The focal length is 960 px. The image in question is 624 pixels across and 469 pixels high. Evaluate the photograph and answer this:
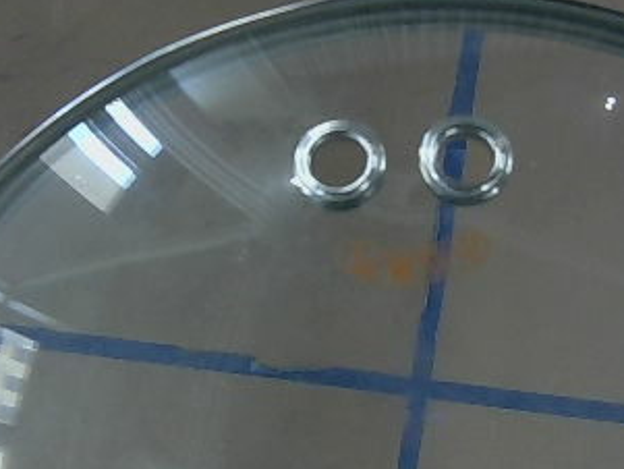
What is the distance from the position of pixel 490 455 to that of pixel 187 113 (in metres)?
0.31

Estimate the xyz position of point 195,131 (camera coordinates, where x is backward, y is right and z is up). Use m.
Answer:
(-0.221, -0.026, 0.023)

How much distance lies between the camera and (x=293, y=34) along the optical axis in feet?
0.68

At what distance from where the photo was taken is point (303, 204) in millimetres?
246

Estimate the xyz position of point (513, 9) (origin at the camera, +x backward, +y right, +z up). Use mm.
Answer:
(-200, 42, 46)

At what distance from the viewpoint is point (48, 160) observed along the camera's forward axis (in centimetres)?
21.3

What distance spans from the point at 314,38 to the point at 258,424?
0.744 feet

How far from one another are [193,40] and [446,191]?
8.0 cm

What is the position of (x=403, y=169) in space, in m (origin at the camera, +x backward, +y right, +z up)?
(-0.253, 0.024, 0.017)

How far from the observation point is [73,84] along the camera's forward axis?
46.0 cm

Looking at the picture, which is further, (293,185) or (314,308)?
(314,308)

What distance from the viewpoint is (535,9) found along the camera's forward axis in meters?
0.20

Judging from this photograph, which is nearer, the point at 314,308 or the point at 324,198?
the point at 324,198

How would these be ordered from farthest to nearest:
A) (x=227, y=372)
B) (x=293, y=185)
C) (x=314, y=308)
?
(x=314, y=308), (x=227, y=372), (x=293, y=185)

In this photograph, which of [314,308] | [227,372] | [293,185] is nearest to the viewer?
[293,185]

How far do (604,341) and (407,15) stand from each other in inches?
11.54

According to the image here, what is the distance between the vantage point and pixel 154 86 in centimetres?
21.1

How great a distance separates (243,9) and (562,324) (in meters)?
0.21

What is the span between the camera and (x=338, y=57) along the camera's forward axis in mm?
211

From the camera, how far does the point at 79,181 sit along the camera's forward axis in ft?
0.71

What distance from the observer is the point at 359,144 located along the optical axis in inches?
9.40

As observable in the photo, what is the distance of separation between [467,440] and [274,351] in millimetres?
120
